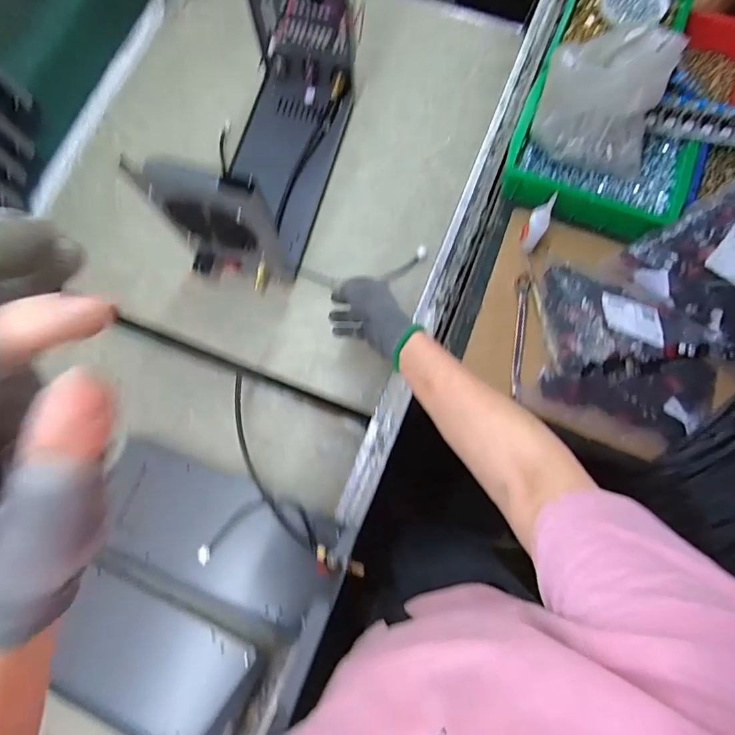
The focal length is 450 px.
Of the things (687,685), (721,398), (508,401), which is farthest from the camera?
(721,398)

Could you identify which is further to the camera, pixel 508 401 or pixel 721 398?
pixel 721 398

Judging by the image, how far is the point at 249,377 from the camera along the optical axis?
675mm

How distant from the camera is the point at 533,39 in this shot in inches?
33.27

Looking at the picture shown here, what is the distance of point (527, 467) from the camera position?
1.217 feet

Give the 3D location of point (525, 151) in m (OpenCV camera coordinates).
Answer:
(0.248, -0.338, 0.709)

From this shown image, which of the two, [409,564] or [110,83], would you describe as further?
[110,83]

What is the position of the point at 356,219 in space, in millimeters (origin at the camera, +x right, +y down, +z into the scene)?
(-18, -242, 739)

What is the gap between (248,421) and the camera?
655 mm

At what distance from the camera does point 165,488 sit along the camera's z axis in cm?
62.1

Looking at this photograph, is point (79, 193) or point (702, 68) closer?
point (79, 193)

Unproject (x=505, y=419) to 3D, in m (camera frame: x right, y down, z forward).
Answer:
(0.120, 0.046, 0.394)

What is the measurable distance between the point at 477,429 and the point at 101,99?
2.807 ft

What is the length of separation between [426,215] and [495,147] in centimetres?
18.5

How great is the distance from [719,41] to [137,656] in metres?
1.473

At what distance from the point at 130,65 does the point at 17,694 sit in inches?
37.70

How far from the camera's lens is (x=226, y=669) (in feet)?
1.891

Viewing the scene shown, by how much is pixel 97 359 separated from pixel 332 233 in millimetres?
401

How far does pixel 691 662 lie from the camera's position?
7.38 inches

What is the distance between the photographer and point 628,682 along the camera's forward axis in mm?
198

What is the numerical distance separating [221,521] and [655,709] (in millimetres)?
538

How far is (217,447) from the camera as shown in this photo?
0.636 meters

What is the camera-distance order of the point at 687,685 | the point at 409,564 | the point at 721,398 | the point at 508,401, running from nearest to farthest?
1. the point at 687,685
2. the point at 508,401
3. the point at 409,564
4. the point at 721,398
